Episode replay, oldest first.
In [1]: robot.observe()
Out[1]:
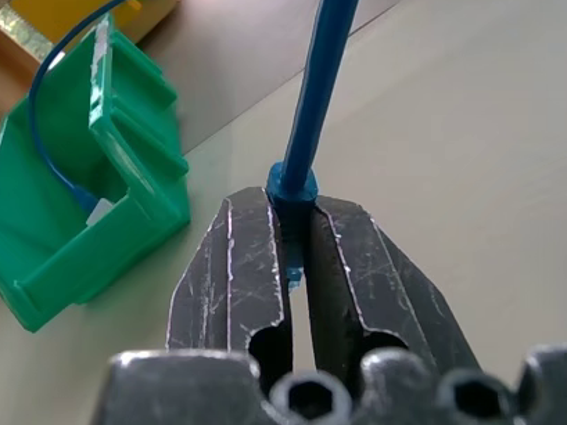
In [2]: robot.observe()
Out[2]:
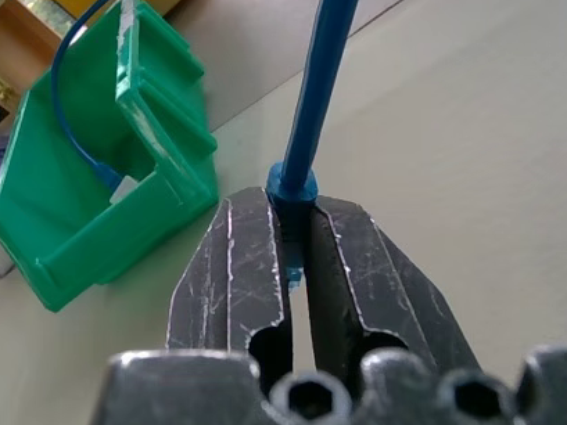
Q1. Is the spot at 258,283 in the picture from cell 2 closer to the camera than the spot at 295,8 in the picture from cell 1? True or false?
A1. True.

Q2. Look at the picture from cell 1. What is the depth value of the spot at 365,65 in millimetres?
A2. 289mm.

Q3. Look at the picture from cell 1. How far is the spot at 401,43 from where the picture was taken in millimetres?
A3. 279mm.

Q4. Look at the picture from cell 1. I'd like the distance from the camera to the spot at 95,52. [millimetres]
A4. 354mm.

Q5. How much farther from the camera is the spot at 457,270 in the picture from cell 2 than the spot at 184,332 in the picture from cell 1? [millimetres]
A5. 129mm.

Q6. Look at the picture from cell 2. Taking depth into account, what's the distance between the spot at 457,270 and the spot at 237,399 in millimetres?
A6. 157mm.

